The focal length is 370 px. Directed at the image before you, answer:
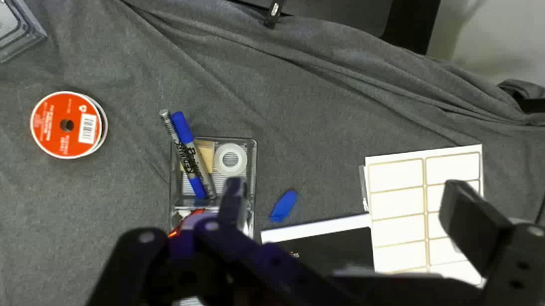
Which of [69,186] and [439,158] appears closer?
[69,186]

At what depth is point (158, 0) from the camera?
0.551 metres

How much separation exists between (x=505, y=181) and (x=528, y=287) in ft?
2.275

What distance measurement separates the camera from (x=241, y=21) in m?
0.569

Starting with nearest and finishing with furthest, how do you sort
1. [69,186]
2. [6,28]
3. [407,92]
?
[6,28], [69,186], [407,92]

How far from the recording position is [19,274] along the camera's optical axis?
58.2 cm

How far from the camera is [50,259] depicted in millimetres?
585

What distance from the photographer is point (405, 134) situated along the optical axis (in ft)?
2.074

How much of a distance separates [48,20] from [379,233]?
0.629 metres

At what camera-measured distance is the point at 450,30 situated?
36.35 inches

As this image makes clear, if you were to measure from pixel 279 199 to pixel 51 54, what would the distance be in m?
0.412

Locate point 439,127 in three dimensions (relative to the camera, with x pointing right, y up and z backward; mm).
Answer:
(293, 45, -636)

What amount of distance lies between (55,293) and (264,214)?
0.356 m

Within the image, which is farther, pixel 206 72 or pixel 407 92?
pixel 407 92

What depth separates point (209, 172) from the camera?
0.572m

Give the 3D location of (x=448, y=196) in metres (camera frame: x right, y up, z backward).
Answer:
(0.075, -0.019, -0.155)

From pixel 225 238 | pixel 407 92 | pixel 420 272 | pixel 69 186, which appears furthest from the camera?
pixel 420 272

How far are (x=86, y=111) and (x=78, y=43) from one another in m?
0.104

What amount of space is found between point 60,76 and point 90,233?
24.7cm

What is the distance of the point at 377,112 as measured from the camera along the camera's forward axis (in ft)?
2.037

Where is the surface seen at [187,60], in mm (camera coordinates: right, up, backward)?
(-132, 143, -569)

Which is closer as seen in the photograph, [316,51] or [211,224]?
[211,224]

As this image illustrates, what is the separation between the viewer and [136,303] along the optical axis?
83 millimetres
